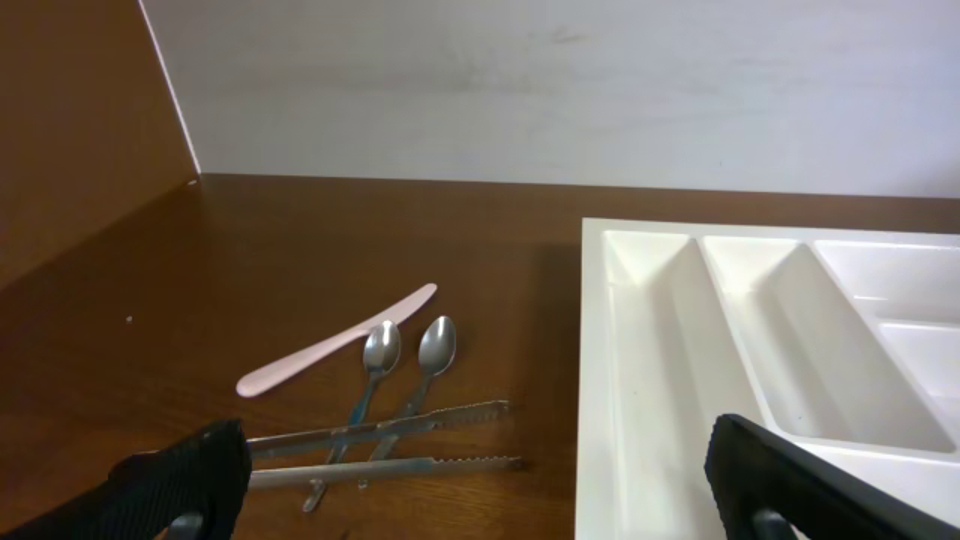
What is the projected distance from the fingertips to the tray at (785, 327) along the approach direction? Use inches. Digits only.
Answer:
9.8
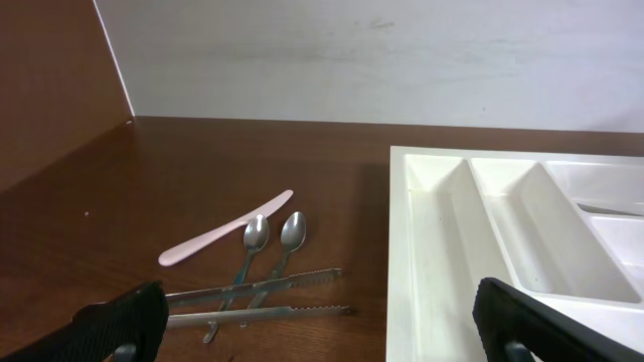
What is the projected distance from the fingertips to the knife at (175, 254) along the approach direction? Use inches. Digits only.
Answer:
8.1
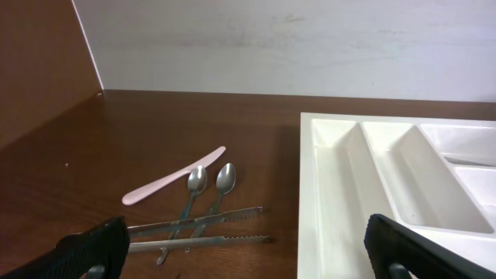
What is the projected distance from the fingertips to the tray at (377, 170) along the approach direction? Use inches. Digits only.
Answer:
7.3
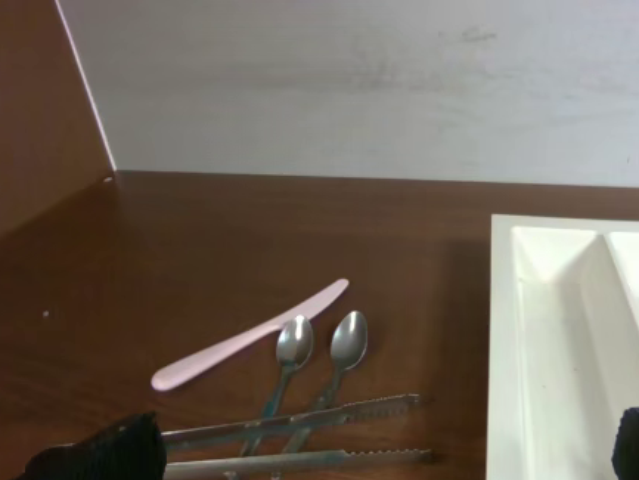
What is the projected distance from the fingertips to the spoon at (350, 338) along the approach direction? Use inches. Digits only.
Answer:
8.7
